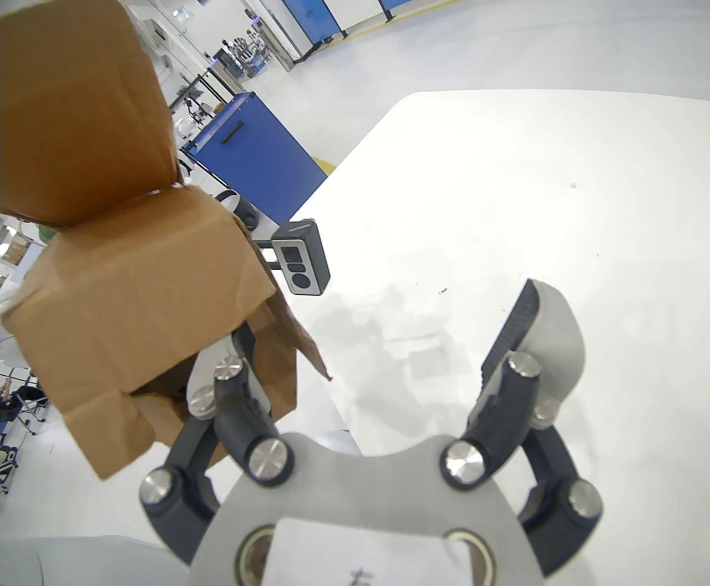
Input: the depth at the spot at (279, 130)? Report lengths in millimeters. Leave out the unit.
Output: 1279
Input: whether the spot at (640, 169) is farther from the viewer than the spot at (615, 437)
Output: yes
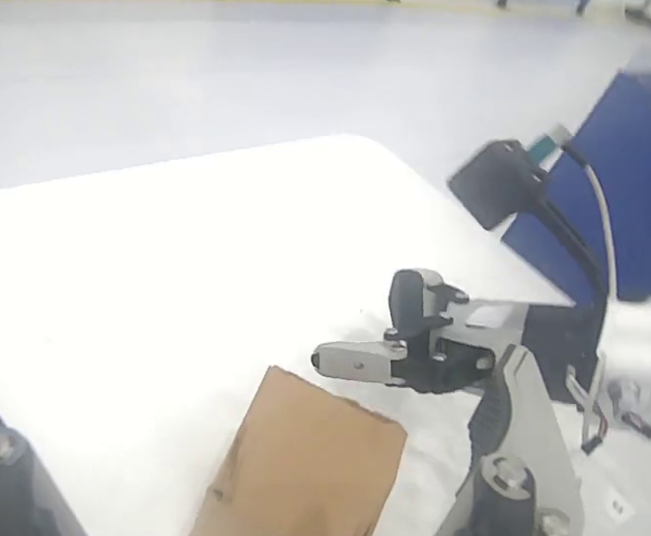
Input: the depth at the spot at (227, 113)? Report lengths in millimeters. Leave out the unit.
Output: 2092
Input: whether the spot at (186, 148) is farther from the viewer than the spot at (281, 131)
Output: no
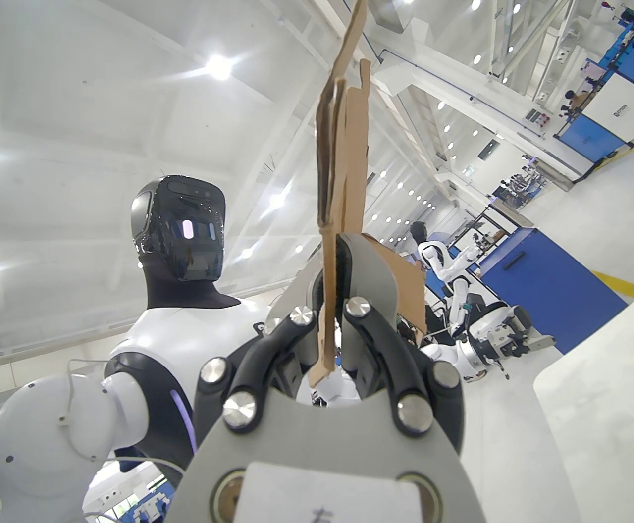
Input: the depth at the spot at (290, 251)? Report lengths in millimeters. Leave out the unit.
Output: 7340
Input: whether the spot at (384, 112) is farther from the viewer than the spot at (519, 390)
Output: yes
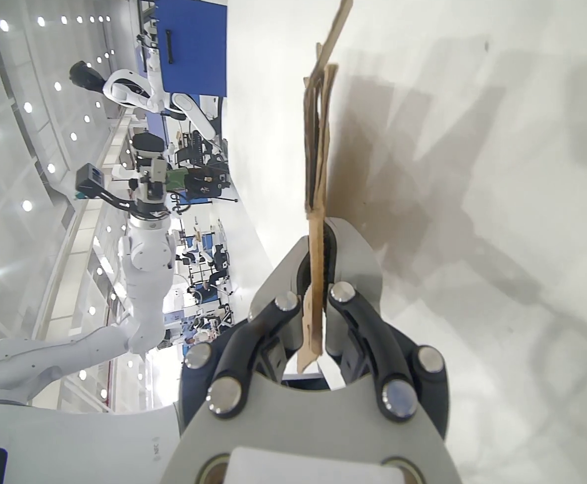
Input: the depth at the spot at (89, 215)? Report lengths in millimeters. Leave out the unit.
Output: 5343
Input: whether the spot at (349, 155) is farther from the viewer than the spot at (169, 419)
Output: no
